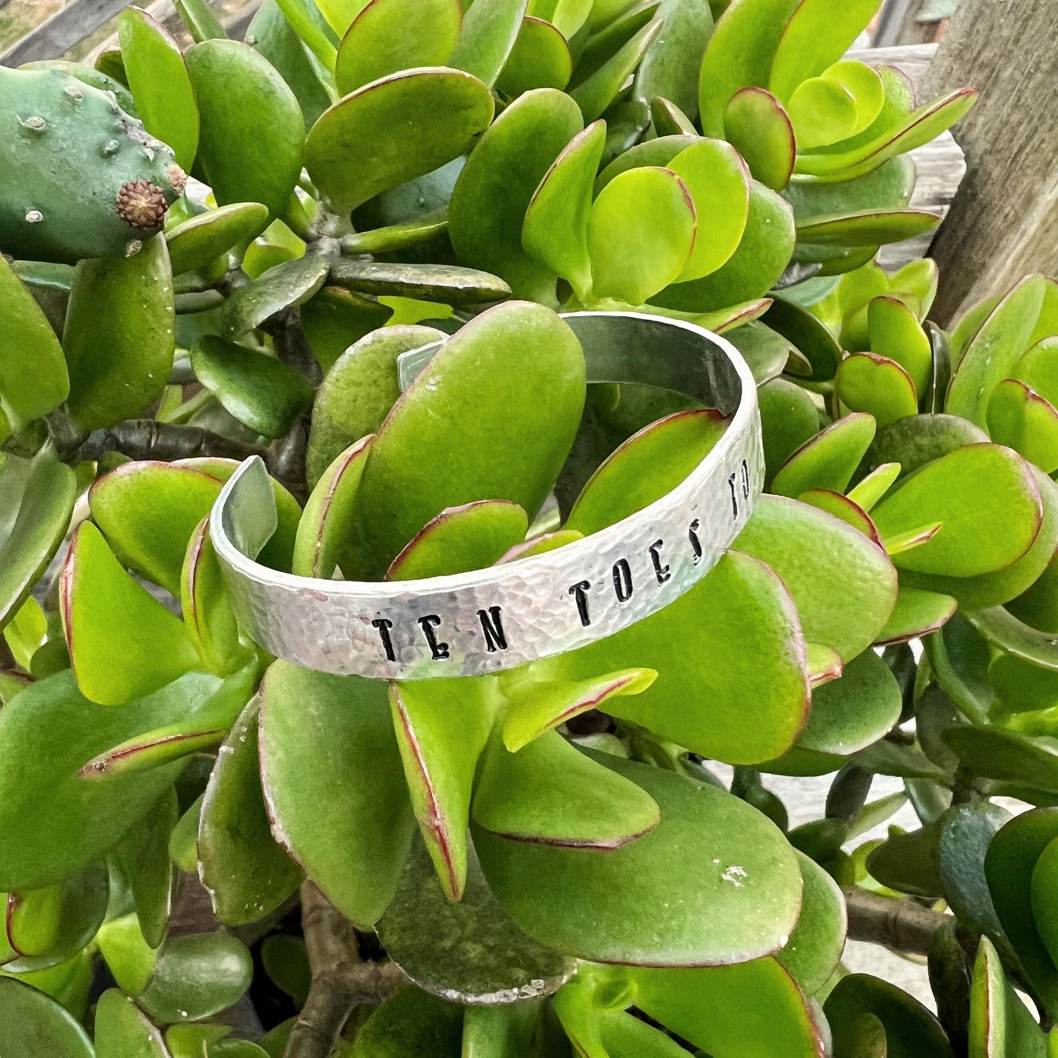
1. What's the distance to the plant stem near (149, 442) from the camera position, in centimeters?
20.3 cm
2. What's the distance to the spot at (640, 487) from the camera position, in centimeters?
17.6 cm
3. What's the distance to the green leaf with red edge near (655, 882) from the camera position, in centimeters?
16.3 cm
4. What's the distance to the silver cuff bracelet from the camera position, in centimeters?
15.8 cm
